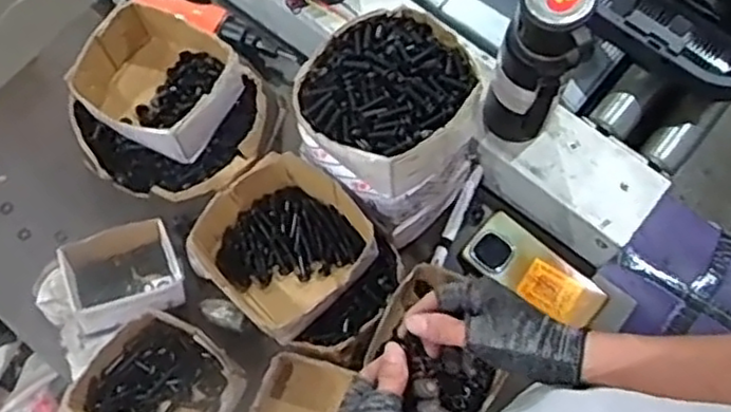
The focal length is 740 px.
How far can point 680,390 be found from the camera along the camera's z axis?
1.758ft

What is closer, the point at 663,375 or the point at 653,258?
the point at 663,375

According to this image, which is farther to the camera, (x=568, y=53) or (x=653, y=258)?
(x=653, y=258)

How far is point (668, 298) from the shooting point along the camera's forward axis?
1205mm

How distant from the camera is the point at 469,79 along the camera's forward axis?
0.674 metres

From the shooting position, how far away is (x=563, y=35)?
64.4 centimetres

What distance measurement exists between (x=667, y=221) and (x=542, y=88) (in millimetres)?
656

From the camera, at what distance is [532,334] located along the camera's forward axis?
22.69 inches

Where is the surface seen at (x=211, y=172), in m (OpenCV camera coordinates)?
(-0.179, -0.039, 0.856)

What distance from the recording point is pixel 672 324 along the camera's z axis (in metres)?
1.195

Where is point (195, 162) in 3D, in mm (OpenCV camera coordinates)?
(-196, -51, 849)

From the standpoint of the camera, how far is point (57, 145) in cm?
93.9

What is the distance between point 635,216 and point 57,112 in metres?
0.718

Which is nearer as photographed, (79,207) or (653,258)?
(79,207)

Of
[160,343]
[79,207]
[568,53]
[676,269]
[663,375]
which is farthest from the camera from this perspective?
[676,269]

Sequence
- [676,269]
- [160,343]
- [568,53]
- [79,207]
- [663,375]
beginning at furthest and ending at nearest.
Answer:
[676,269] → [79,207] → [160,343] → [568,53] → [663,375]

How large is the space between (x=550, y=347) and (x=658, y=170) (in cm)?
36.8

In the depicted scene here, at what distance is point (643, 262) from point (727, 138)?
523mm

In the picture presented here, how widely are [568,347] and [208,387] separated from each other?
0.431 meters

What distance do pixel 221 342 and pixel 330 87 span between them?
33.8cm

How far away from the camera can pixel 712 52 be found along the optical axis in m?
0.867

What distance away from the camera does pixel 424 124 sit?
2.141ft

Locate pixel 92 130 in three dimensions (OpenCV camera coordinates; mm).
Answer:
(-317, -88, 853)
